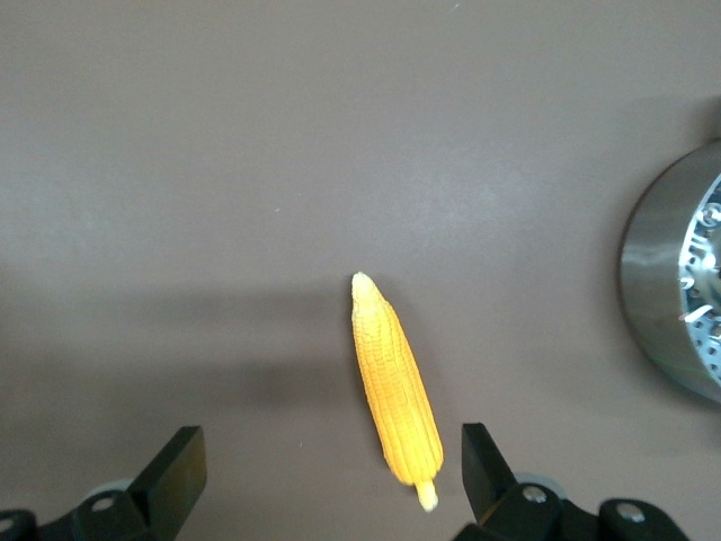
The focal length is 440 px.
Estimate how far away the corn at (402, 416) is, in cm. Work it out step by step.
Physical span: about 20.5 cm
Opposite edges: (360, 273), (431, 510)
Span in pixels = sqrt((431 - 360)^2 + (510 - 273)^2) = 247 px
Depth = focal length * physical span / span in pixels = 440 * 20.5 / 247 = 36.5 cm
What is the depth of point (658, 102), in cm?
36.2
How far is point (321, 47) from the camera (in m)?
0.366
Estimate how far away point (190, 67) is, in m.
0.369
